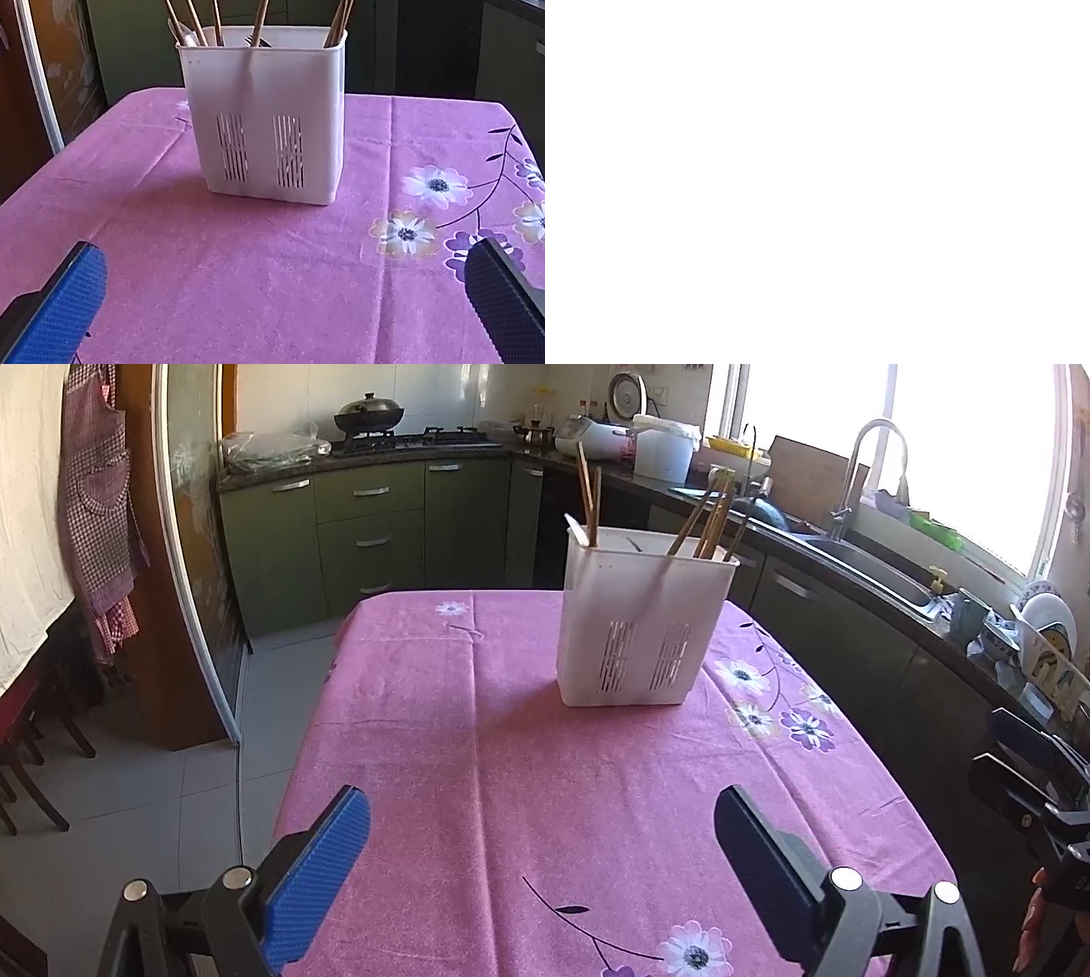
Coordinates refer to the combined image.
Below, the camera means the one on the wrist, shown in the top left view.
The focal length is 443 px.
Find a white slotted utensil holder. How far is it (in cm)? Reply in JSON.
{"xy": [266, 120], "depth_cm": 38.4}
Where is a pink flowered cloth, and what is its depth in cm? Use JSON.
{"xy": [284, 299], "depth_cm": 31.9}
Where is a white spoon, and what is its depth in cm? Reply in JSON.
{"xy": [178, 34], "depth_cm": 38.0}
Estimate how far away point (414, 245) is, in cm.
35.8
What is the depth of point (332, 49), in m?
0.34
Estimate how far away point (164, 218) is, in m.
0.41
